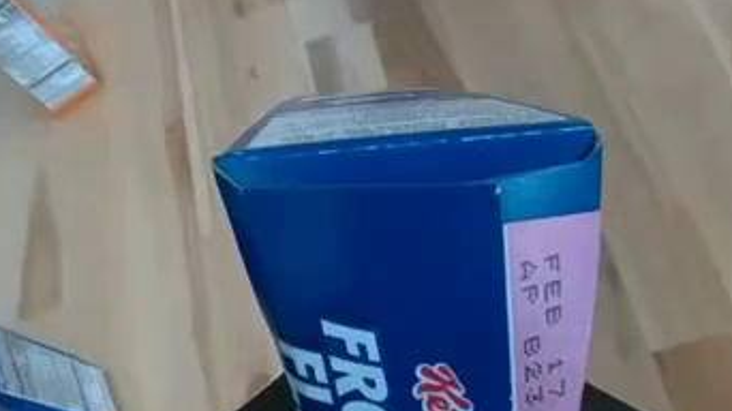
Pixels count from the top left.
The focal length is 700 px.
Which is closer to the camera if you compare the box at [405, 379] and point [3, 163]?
Going with the box at [405, 379].
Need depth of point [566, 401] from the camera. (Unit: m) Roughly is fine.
That's 0.08 meters.
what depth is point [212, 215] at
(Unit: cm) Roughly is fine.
Maybe 42 centimeters.
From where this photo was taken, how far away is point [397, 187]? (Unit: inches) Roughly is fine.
The camera is 3 inches from point [397, 187].
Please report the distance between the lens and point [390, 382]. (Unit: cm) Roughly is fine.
It's roughly 7 centimeters from the lens.
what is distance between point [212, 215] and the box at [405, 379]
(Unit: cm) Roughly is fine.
Approximately 36 centimeters.
